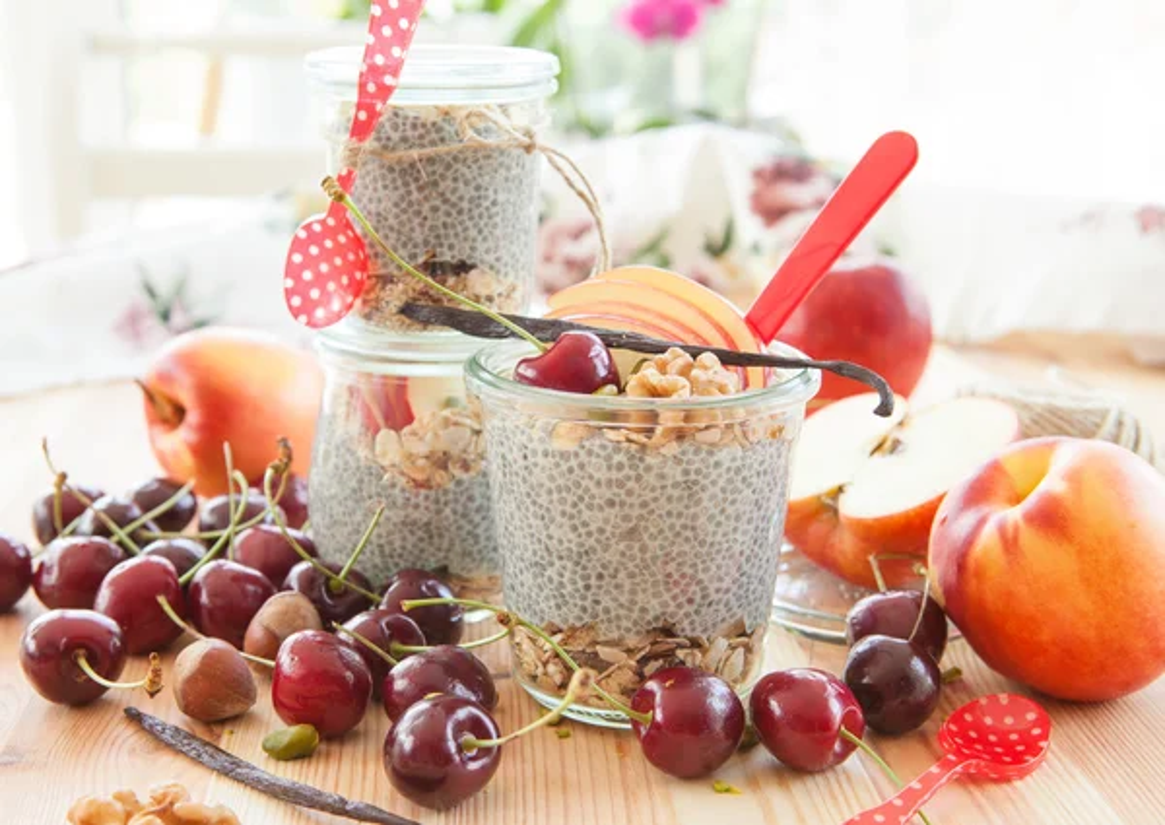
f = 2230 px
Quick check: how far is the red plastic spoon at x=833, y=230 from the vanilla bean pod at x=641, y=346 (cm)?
6.3
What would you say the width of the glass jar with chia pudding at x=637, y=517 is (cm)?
8.8
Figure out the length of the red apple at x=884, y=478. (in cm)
7.1
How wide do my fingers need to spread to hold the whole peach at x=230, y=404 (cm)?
5.7
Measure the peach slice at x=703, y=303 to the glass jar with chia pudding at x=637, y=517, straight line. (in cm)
6.4
